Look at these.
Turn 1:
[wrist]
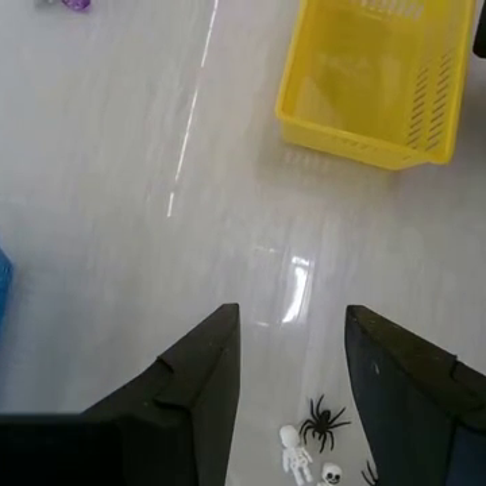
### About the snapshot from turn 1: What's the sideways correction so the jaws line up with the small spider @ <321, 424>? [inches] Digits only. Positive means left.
-1.3

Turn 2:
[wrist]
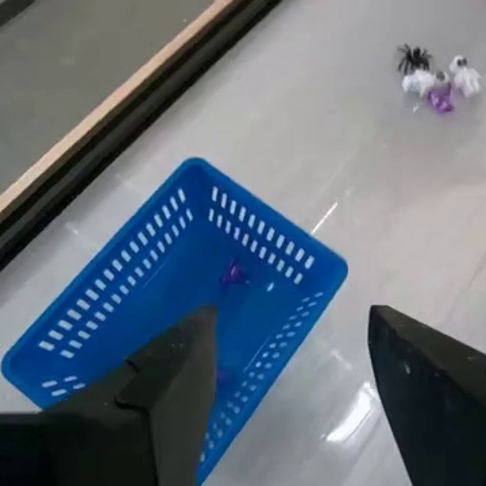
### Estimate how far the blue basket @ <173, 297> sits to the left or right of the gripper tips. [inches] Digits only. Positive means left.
2.5

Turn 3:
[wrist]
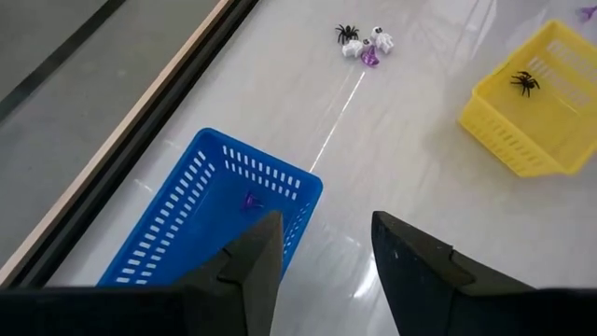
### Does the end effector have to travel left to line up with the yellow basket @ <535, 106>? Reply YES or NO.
NO

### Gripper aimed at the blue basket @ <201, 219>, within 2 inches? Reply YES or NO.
NO

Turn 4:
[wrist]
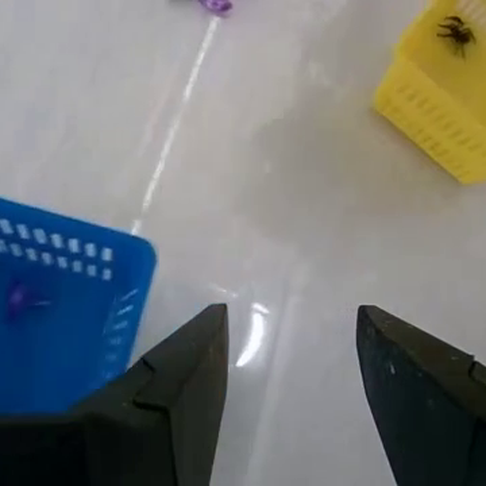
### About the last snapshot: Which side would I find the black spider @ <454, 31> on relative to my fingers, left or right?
right

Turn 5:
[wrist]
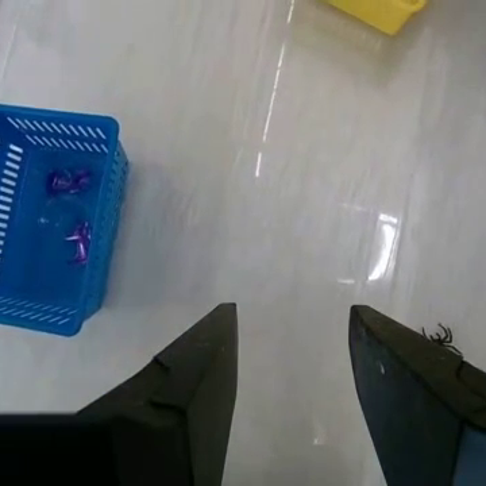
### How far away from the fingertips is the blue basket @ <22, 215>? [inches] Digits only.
12.6

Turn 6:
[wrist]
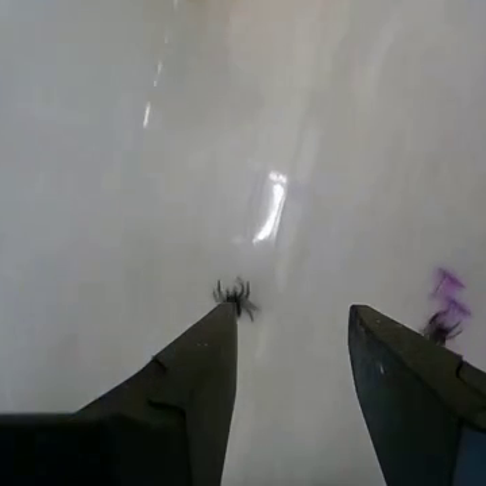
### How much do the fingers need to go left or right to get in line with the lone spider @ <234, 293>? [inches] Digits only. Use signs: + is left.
1.0

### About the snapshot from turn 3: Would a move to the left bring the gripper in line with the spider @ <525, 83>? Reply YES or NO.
NO

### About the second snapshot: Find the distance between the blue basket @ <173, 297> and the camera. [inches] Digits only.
11.1

